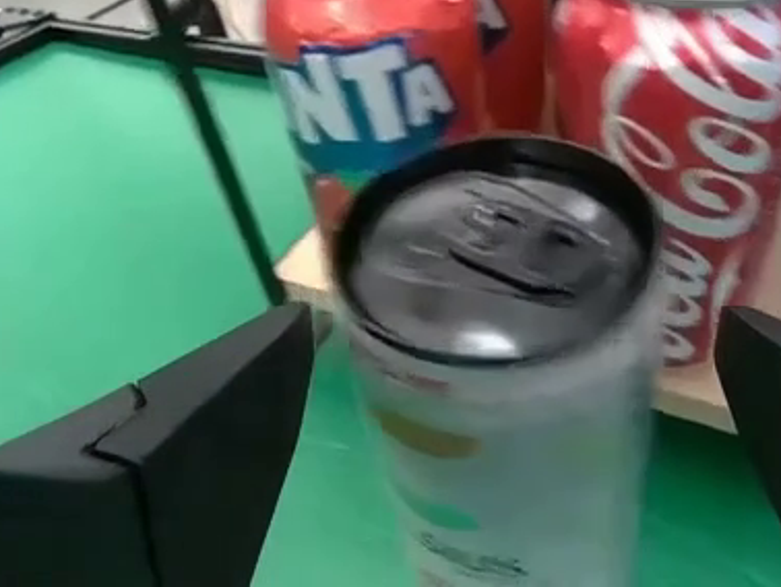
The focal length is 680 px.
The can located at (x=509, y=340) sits 2.0 centimetres from the gripper's fingertips.
